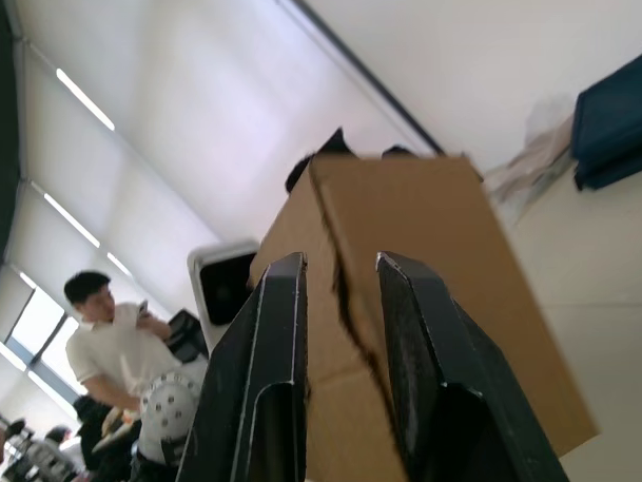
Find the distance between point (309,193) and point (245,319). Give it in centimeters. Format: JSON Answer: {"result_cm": 5.9}
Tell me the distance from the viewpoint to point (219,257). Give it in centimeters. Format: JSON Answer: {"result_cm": 24.3}
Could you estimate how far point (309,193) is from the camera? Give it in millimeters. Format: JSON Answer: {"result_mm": 123}
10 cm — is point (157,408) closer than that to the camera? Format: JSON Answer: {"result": false}
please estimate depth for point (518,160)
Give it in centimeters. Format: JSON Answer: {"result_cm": 64.1}
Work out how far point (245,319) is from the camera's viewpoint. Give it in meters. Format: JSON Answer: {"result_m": 0.072}
